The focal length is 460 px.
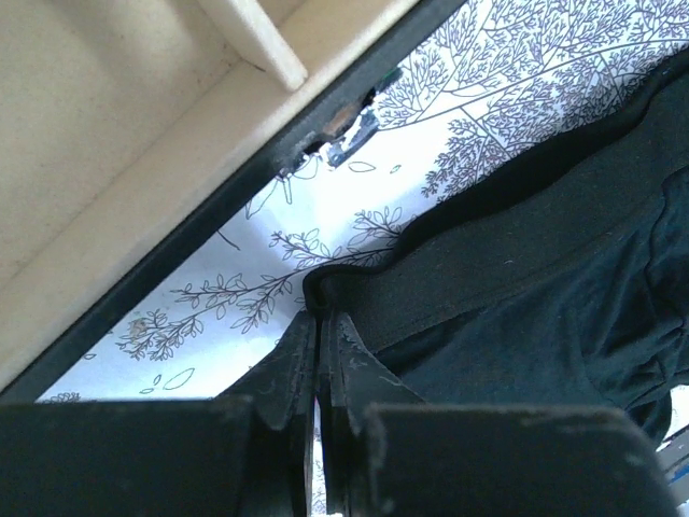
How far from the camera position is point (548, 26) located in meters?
0.137

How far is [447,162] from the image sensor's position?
0.479 ft

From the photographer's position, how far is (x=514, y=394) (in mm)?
210

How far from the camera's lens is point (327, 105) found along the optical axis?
7.2 centimetres

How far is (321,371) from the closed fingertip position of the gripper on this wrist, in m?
0.050

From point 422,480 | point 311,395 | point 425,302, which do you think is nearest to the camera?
point 422,480

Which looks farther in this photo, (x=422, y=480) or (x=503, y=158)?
(x=503, y=158)

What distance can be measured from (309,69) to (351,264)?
0.085 metres

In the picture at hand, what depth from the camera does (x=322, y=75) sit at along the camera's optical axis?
0.070m

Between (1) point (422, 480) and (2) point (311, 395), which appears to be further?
(2) point (311, 395)

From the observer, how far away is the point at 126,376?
0.138 m

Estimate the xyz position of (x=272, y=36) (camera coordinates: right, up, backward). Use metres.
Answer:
(-0.010, 0.032, -0.066)

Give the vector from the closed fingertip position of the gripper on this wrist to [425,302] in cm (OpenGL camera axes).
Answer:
(3.4, 0.5, -1.2)

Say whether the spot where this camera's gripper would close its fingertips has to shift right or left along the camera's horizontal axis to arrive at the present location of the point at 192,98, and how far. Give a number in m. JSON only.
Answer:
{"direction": "left", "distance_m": 0.028}

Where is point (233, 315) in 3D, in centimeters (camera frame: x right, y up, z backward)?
(-3.4, -1.7, -14.2)

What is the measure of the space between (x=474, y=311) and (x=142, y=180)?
127mm

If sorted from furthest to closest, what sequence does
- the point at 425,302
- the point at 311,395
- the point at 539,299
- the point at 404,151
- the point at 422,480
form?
the point at 539,299 → the point at 425,302 → the point at 404,151 → the point at 311,395 → the point at 422,480

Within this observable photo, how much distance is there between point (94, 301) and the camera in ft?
0.240

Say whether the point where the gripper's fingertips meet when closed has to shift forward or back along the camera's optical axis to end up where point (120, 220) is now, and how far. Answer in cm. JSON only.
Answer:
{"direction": "back", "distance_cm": 6.6}

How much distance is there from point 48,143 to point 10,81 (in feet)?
0.044

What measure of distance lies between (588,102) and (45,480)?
0.176 metres

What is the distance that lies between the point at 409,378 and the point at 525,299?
0.056m

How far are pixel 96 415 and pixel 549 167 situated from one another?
0.533 feet

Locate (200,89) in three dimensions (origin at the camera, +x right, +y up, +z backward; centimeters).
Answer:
(-3.3, 3.8, -10.5)

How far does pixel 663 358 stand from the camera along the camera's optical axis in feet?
0.776

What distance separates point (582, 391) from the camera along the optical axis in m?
0.228

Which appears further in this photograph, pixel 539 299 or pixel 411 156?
pixel 539 299
